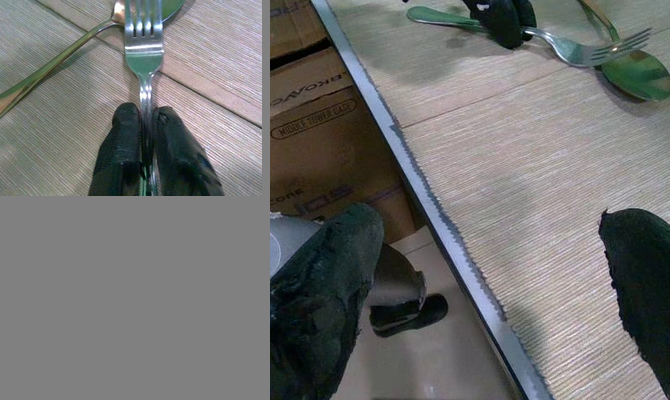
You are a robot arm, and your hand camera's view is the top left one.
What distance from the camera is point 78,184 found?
10.6 centimetres

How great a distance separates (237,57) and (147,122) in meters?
0.079

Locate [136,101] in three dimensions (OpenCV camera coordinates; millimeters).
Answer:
(3, 2, 113)

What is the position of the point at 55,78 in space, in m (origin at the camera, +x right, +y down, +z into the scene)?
(-0.058, -0.015, 0.125)

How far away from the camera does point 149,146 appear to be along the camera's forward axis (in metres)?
0.094

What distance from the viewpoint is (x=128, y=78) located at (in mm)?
119

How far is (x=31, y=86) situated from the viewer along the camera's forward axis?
119 millimetres

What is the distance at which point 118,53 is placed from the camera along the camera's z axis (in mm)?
124

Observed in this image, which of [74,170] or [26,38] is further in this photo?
[26,38]

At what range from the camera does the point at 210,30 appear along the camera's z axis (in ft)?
0.398

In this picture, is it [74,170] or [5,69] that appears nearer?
[74,170]

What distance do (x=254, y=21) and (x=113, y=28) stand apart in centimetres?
10.3

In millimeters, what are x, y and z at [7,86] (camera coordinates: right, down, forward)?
(-97, -10, 129)

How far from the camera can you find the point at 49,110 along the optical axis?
120 mm

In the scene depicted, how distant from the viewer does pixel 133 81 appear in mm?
117

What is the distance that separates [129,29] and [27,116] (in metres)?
0.096

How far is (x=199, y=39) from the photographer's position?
121 millimetres

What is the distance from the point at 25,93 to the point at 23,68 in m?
0.026

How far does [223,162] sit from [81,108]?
99 mm

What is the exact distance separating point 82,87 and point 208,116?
0.293 feet
